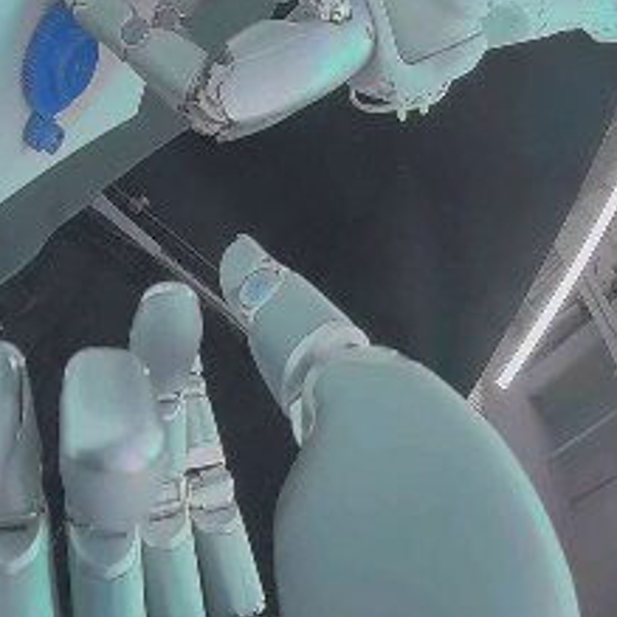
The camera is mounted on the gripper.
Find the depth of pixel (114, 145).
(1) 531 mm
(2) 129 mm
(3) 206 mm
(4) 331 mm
4
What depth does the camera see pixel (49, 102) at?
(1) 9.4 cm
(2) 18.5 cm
2
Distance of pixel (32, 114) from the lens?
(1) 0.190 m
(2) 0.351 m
1
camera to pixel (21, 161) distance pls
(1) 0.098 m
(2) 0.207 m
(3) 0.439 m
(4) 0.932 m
2
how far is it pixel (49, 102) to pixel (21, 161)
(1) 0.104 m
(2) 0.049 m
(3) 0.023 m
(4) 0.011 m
2
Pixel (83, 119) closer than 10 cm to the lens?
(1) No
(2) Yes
1
